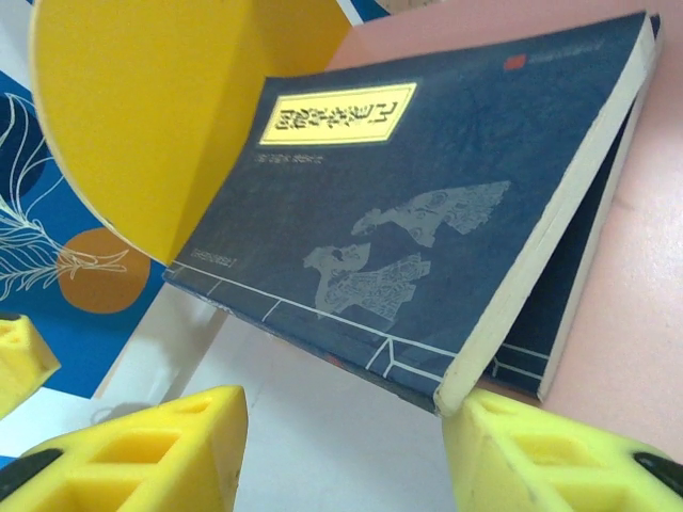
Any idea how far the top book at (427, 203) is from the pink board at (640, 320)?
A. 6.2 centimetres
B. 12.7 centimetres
A
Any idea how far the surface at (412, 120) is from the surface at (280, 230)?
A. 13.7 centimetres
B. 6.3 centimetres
B
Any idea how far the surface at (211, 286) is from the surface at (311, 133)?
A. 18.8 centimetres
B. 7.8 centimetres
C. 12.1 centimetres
B
